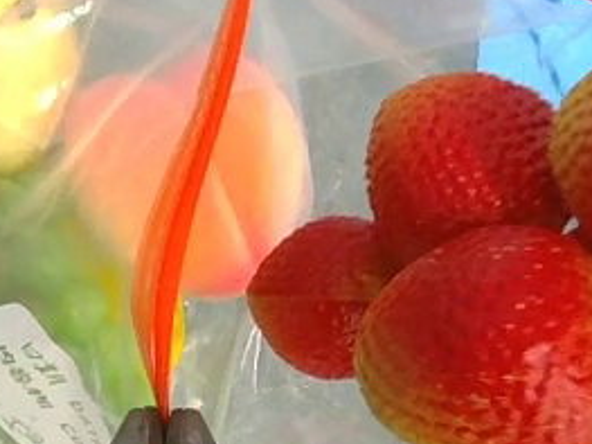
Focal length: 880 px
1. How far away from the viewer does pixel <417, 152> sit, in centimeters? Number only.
13.6
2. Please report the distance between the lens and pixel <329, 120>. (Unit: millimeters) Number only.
448
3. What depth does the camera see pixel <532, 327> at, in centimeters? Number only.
11.4
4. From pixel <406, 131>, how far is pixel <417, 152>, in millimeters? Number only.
4
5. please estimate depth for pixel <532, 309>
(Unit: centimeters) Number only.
11.5
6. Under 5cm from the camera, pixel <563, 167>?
No.
